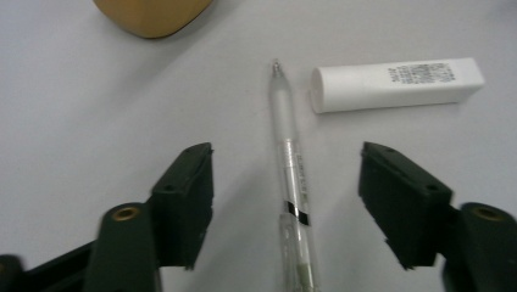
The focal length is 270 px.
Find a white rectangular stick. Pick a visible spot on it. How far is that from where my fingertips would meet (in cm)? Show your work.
Where the fingertips would meet: pixel (281, 163), depth ≈ 11.4 cm
White rectangular stick: pixel (395, 84), depth ≈ 13.5 cm
Forward = object depth − fingertip depth = 13.5 − 11.4 = 2.1 cm
Right of the fingertips ≈ 6.0 cm
Down from the fingertips ≈ -3.9 cm
Total distance = √(forward² + right² + down²) = √(2.1² + 6.0² + (-3.9)²) = 7.5 cm
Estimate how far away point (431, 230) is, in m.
0.067
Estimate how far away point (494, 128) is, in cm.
15.0
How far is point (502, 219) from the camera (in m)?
0.061
